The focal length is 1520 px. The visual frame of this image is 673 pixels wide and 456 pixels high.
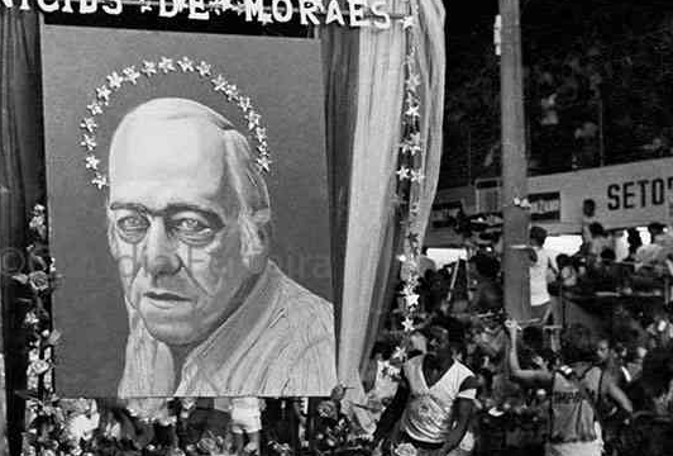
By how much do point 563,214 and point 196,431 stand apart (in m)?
11.9

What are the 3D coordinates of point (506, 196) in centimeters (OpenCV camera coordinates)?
(171, -31, 1553)

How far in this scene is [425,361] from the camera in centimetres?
1060

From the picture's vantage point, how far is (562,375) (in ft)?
37.1

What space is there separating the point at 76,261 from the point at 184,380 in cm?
100

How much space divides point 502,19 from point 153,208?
7.49 meters

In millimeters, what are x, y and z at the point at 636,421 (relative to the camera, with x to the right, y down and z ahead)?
(2812, 1816, 14425)

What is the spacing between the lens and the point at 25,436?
350 inches

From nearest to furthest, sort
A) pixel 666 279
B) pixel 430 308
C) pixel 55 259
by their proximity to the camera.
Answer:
pixel 55 259 < pixel 666 279 < pixel 430 308

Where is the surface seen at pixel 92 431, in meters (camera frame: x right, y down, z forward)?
(-1.59, 1.32, 9.76)

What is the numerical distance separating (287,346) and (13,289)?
178 cm

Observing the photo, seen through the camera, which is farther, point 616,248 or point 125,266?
point 616,248

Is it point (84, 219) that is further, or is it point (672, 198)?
point (672, 198)

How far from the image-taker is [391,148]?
398 inches

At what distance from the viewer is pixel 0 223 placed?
29.4 feet

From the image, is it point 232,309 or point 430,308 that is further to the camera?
point 430,308

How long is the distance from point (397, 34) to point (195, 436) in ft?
9.71

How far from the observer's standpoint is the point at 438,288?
20.2 m

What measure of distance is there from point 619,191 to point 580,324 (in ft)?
24.9

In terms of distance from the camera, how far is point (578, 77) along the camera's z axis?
2165 cm

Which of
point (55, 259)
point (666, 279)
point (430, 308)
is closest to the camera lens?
point (55, 259)

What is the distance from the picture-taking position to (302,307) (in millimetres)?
9641

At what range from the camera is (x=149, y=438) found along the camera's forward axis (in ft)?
31.0
